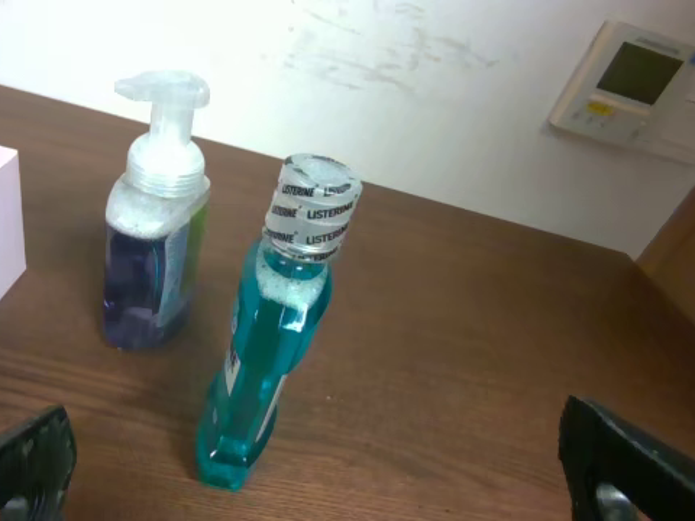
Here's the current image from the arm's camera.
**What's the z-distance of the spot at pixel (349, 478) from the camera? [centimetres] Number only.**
27.6

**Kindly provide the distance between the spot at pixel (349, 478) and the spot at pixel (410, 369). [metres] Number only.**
0.114

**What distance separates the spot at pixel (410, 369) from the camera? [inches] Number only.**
14.6

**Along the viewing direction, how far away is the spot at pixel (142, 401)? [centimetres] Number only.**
26.7

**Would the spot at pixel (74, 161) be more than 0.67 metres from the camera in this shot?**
No

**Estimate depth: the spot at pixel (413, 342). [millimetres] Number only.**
402

